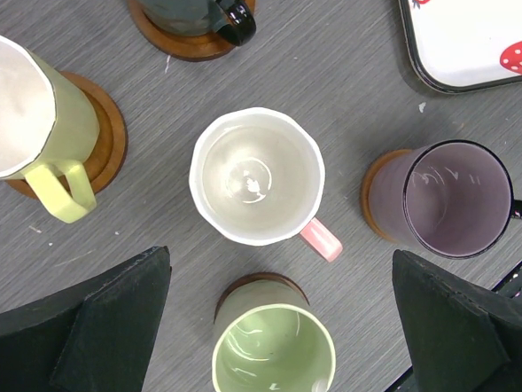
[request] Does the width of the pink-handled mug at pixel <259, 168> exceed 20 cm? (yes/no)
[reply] no
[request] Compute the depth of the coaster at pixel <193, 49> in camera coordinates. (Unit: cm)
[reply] 32.8 cm
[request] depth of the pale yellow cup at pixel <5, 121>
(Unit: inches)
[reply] 11.4 in
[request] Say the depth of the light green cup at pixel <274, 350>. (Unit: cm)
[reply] 35.1 cm
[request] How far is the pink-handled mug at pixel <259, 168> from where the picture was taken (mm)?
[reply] 340 mm
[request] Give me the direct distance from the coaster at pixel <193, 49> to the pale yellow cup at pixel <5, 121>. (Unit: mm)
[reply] 157 mm
